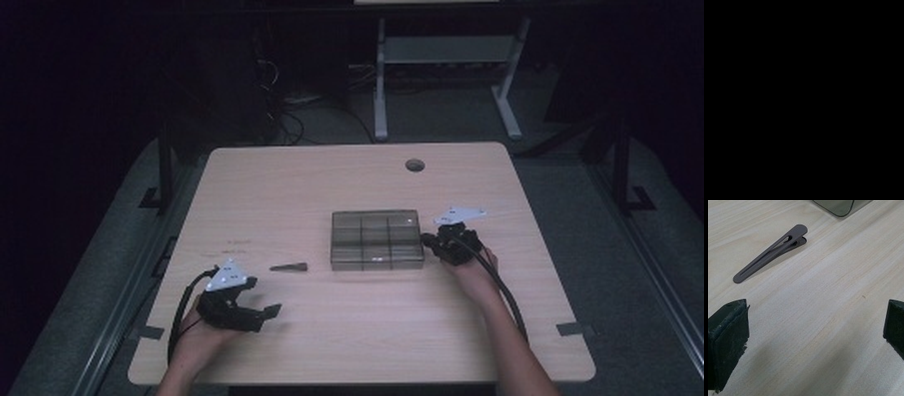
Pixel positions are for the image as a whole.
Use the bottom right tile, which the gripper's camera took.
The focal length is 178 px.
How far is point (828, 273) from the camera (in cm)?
15.5
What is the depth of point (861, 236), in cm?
18.3
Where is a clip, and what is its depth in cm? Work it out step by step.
Location: (772, 252)
Endpoints: (739, 283), (807, 229)
Apparent size = sqrt((807 - 739)^2 + (283 - 229)^2) = 87 px
Actual size: about 7.6 cm
Depth = focal length * actual size / apparent size = 178 * 7.6 / 87 = 15.5 cm
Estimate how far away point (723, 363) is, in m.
0.069
